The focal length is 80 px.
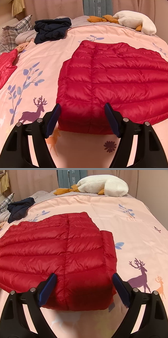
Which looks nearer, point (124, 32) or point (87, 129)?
point (87, 129)

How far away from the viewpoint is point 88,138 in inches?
5.12

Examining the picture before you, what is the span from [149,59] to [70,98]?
20.1cm

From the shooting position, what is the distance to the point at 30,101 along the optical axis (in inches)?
7.63

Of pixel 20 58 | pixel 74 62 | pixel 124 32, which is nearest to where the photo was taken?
pixel 74 62

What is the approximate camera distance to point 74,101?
123mm

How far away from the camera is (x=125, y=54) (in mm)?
158

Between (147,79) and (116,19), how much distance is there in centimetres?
76.8

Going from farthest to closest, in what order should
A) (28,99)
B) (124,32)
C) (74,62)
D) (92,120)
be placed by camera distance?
1. (124,32)
2. (28,99)
3. (74,62)
4. (92,120)

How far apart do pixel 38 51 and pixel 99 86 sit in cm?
45.5

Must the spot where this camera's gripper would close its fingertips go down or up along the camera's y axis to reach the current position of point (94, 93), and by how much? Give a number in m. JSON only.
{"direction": "up", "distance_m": 0.019}

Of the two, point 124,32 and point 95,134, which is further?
point 124,32

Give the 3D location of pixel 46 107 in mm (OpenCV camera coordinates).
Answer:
(-96, 61, 180)

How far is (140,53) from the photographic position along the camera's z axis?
0.494ft

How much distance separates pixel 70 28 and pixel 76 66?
51.5 centimetres

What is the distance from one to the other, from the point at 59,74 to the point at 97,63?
0.099 metres

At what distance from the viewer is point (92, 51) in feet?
0.715

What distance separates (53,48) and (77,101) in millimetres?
386

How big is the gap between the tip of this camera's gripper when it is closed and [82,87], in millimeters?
29

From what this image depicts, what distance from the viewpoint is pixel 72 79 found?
0.145 metres

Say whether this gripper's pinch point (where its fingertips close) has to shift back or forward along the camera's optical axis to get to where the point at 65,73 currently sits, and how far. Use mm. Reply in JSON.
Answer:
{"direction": "forward", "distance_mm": 50}

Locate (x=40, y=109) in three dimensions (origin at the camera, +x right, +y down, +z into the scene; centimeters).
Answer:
(-11.2, 6.7, 17.6)

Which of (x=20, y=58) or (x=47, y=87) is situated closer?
(x=47, y=87)

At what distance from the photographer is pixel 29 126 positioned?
0.207 feet

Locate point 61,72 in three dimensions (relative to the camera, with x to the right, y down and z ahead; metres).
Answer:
(-0.056, -0.029, 0.194)

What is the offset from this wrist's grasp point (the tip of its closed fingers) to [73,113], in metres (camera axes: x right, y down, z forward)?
(-0.014, 0.010, -0.016)

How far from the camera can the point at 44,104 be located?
0.186m
